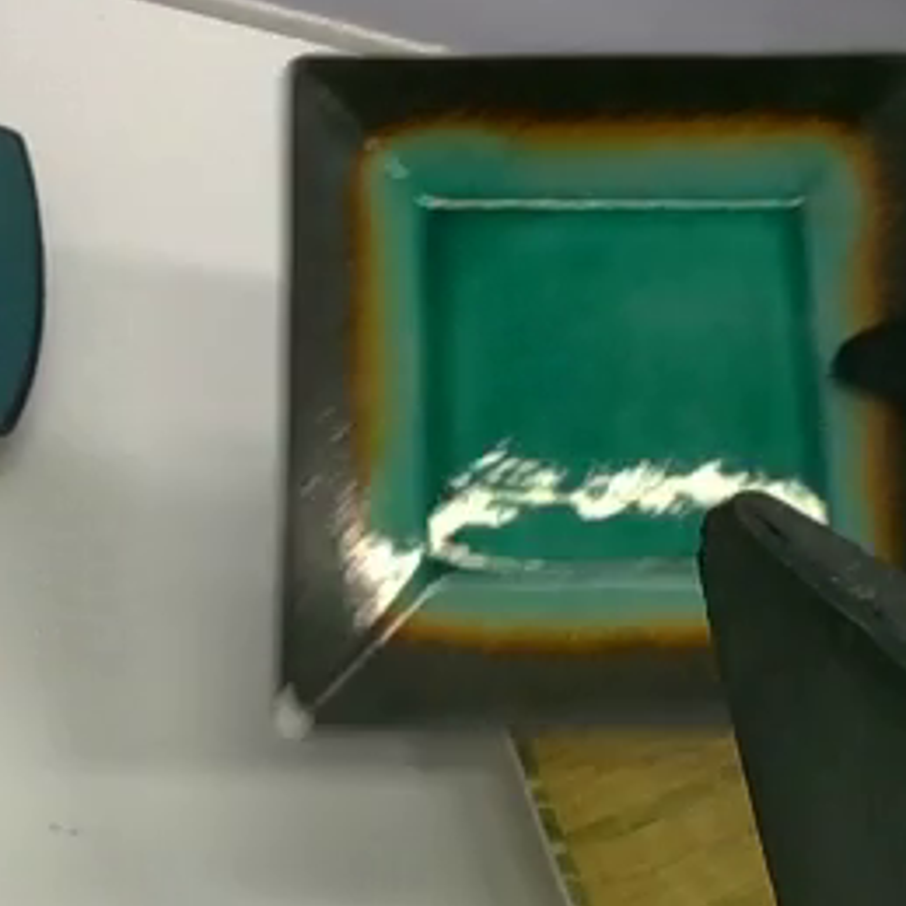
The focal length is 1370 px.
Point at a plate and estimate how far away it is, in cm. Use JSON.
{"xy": [585, 274], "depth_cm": 42.3}
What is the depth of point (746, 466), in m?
0.403
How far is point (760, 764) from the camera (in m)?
0.131
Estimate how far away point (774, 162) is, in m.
0.429
